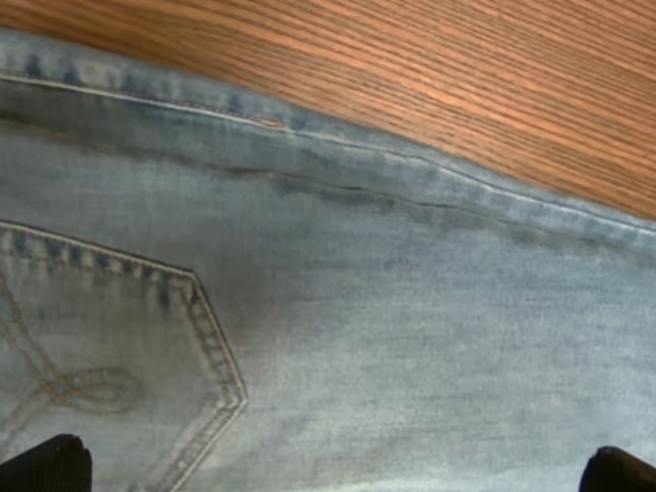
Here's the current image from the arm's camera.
The back pocket @ (39,336) within 79 mm of the fingers' ends?
Answer: nope
How far apart sideways are the gripper tips and the jeans @ (343,335), and in what direction?
Answer: 2 mm right
